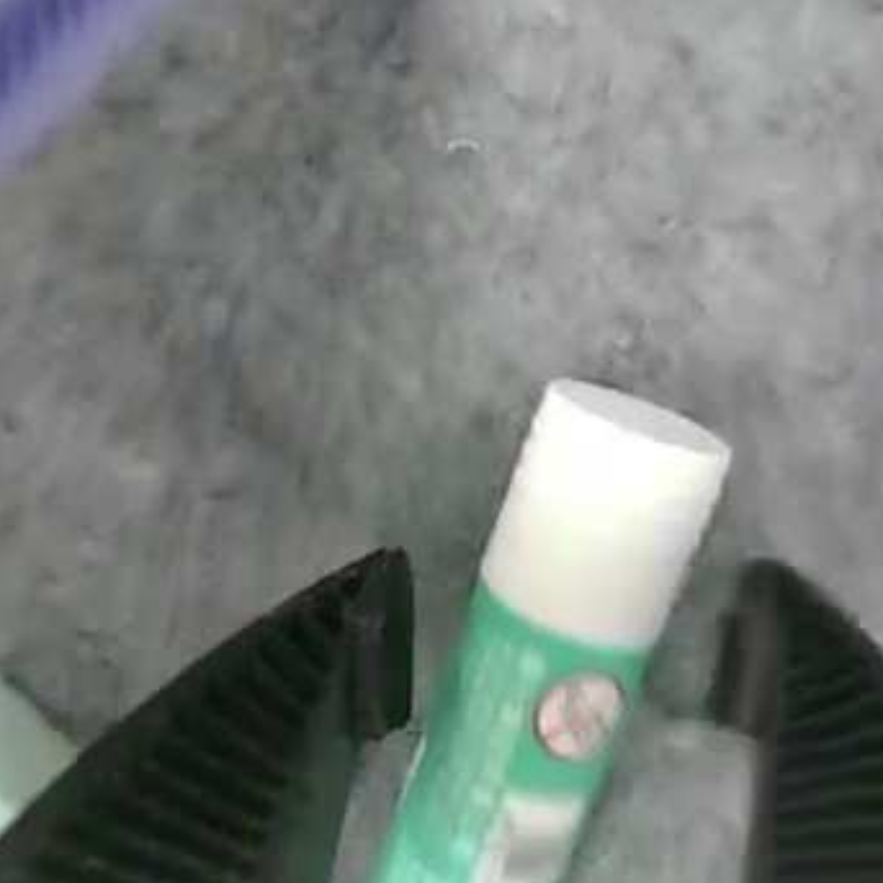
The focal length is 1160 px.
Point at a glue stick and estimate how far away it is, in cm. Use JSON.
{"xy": [619, 480], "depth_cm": 11.1}
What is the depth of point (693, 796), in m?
0.14
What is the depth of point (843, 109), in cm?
12.2
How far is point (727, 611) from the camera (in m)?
0.12
